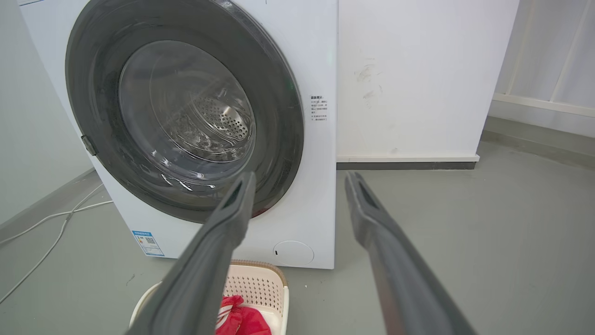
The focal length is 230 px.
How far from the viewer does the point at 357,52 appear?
89.2 centimetres

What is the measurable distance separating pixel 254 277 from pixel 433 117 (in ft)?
3.092

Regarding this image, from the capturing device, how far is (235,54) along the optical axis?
1.195 feet

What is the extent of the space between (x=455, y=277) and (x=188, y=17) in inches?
34.27

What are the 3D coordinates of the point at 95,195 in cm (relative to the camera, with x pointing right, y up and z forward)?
(-101.3, -15.6, 114.1)

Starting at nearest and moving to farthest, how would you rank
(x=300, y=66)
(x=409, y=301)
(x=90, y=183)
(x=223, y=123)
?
(x=409, y=301), (x=300, y=66), (x=223, y=123), (x=90, y=183)

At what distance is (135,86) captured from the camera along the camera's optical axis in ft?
1.582

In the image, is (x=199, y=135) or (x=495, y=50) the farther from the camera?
(x=495, y=50)

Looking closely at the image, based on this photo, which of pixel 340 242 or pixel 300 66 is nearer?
pixel 300 66

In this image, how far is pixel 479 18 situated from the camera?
79.4cm

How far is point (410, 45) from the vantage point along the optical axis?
0.861 m

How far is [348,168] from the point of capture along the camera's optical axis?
44.52 inches

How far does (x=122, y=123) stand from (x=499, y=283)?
3.390 ft

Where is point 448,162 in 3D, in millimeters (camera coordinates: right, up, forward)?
(720, 9, 1064)

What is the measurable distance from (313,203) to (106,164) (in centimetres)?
48.4

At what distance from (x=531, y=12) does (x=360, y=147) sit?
1.143m

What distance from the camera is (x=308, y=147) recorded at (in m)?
0.463

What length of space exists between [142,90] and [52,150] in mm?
1001

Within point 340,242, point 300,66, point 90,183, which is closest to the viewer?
point 300,66

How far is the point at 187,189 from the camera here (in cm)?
54.2

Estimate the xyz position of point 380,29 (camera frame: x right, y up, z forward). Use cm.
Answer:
(31.7, 50.5, 84.7)

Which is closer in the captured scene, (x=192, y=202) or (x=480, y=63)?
(x=192, y=202)

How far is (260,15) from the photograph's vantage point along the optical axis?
0.361 m
